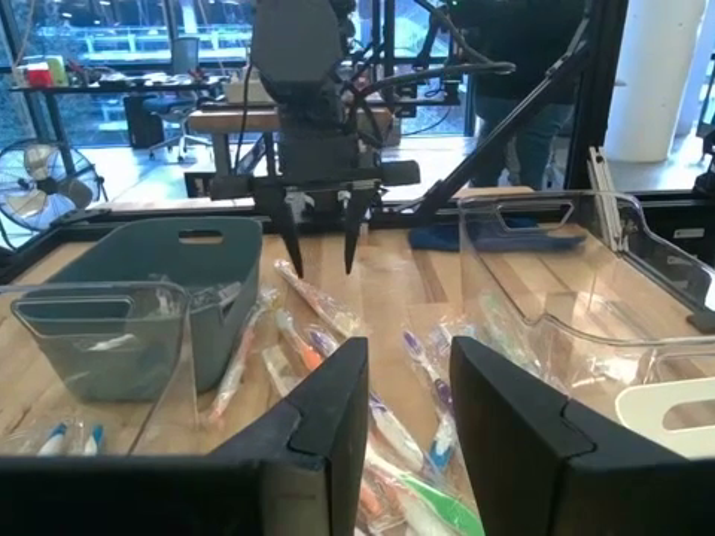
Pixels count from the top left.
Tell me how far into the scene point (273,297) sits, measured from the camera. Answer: Maybe 20in.
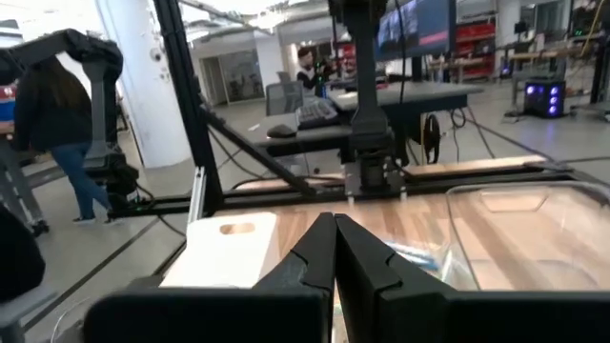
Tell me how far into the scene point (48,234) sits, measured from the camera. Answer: Maybe 111in.
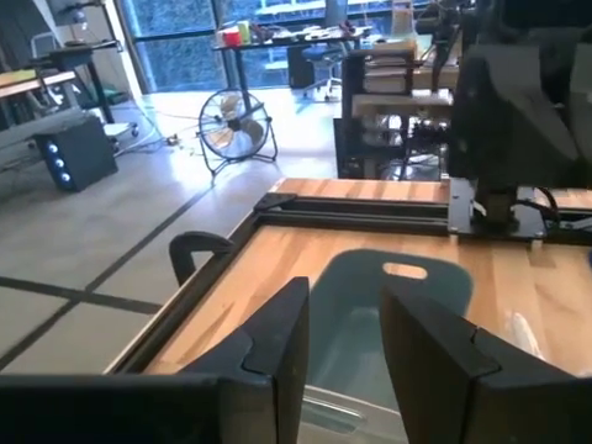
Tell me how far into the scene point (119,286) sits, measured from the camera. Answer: Maybe 84in.
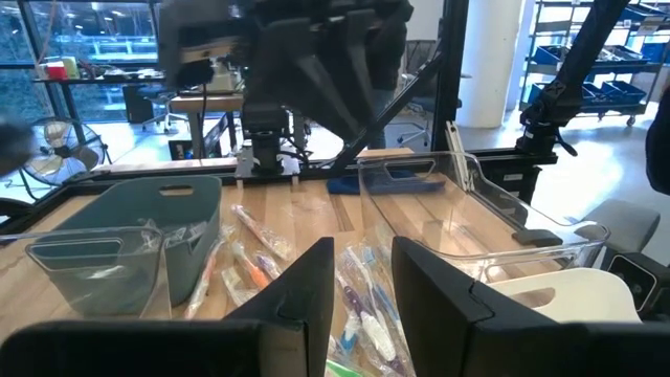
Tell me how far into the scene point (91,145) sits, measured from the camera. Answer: Maybe 120in.
